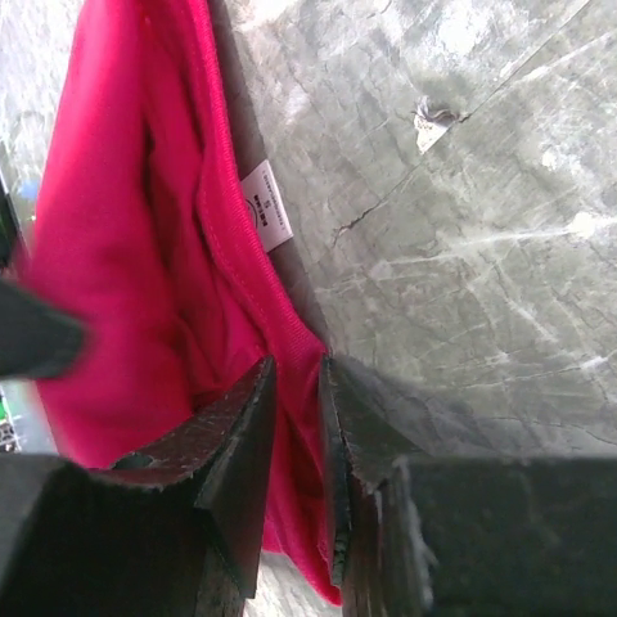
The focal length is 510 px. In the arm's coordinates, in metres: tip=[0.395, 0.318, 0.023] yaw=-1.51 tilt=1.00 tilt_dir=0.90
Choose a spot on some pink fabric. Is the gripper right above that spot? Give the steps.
Pink fabric: at (145, 250)
Where the gripper would land: (298, 368)
Gap right in the picture ~ -0.069 m
Gap up in the picture ~ 0.028 m
Picture right, in the arm's axes = (cos(yaw), sin(yaw)) = (cos(-1.51), sin(-1.51)) = (0.061, -0.998)
Picture up, in the arm's axes = (-sin(yaw), cos(yaw)) = (0.998, 0.061)
Move = gap right * picture right + gap up * picture up = -0.069 * (0.061, -0.998) + 0.028 * (0.998, 0.061) = (0.024, 0.071) m
New position = tip + move = (0.395, 0.318) + (0.024, 0.071) = (0.419, 0.389) m
Length of the move = sqrt(0.024**2 + 0.071**2) = 0.075 m
Lined up (within 0.02 m)? 0.075 >= 0.02, so no
